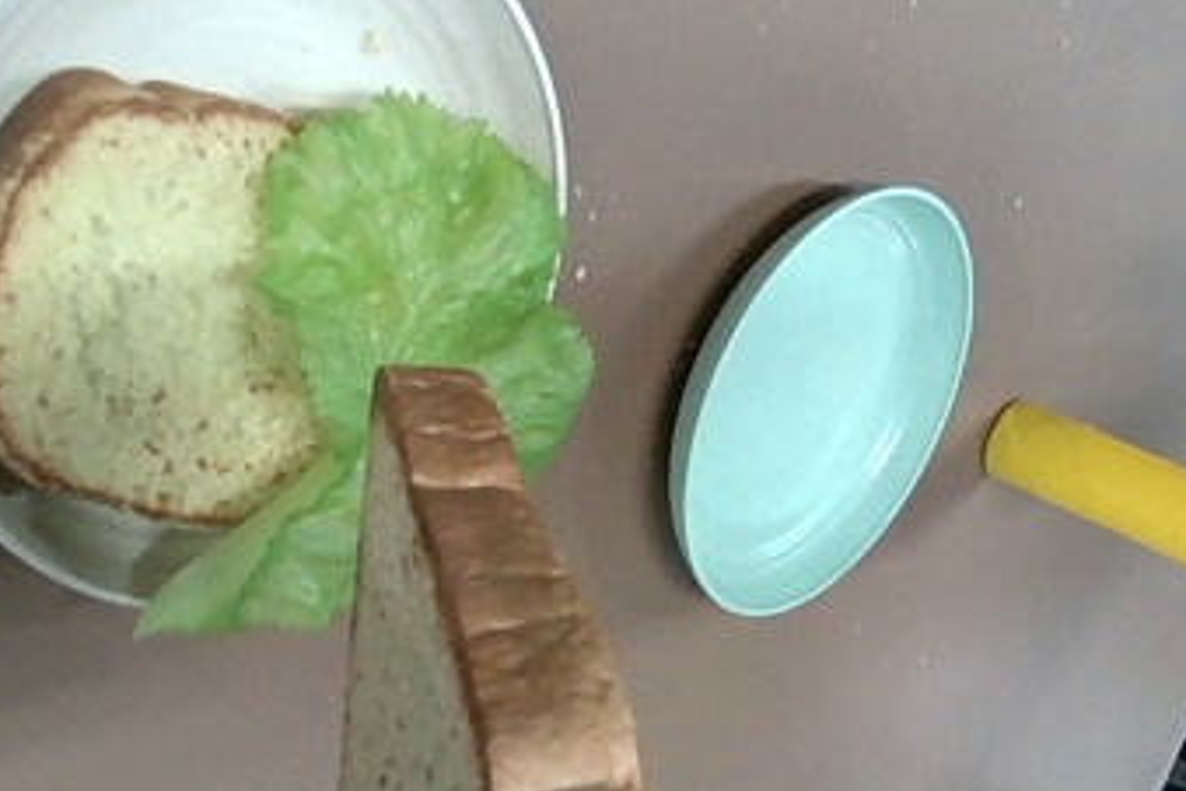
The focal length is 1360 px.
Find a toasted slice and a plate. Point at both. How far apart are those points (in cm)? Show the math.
Toasted slice: pixel (127, 372), depth ≈ 34.6 cm
Plate: pixel (827, 372), depth ≈ 62.4 cm
Difference in the image plane ≈ 22.1 cm
Depth difference = 62.4 − 34.6 = 27.8 cm
Total distance = √(difference in the image plane² + depth difference²) = √(22.1² + 27.8²) = 35.5 cm
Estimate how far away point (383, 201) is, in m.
0.362
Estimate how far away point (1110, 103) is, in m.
0.727
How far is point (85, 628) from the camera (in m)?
0.400
